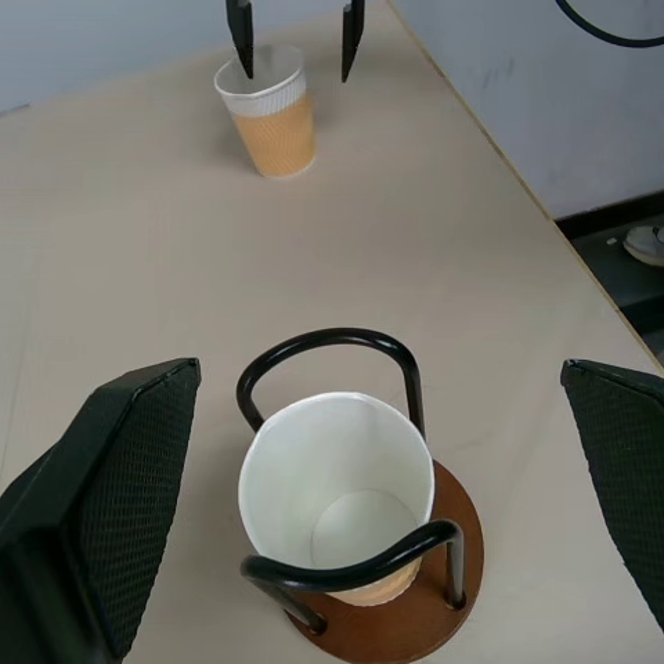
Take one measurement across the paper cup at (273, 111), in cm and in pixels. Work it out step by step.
Physical size ≈ 5.7 cm
Edge pixels: (238, 129), (306, 95)
Apparent size = √((306 − 238)² + (129 − 95)²) = 76 px
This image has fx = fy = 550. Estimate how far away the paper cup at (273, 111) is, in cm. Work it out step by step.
Distance = focal length × physical size ÷ apparent size = 550 × 5.7 ÷ 76 = 41.2 cm
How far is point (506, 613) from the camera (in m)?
0.245
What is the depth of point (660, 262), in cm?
110.1
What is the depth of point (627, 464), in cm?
8.3
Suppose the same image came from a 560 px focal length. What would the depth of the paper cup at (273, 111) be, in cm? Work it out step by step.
Distance = focal length × physical size ÷ apparent size = 560 × 5.7 ÷ 76 = 42.0 cm
